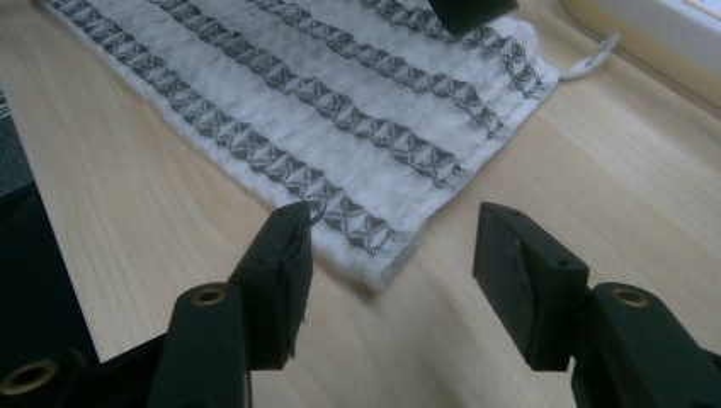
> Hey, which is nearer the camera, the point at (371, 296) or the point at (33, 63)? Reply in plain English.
Checking the point at (371, 296) against the point at (33, 63), the one with less depth is the point at (371, 296).
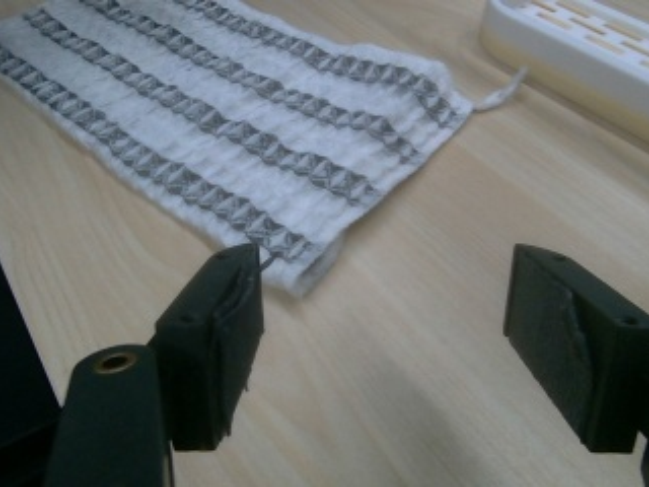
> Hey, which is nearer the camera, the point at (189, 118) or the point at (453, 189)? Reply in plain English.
Checking the point at (189, 118) against the point at (453, 189), the one with less depth is the point at (453, 189).
